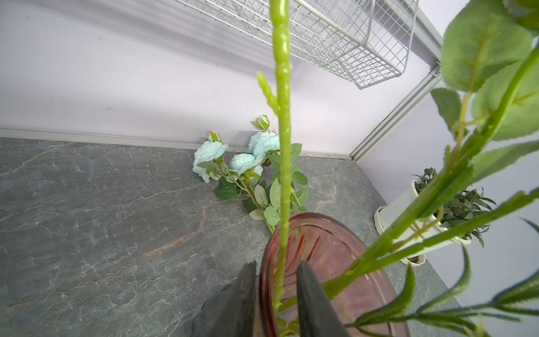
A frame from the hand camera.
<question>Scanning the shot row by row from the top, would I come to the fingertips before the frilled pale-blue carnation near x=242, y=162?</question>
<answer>no</answer>
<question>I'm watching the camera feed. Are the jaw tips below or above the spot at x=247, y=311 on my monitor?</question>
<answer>above</answer>
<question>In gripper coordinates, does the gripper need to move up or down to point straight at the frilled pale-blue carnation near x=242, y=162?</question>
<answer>down</answer>
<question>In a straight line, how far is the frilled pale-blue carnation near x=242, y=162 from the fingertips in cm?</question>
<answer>~28.0 centimeters</answer>
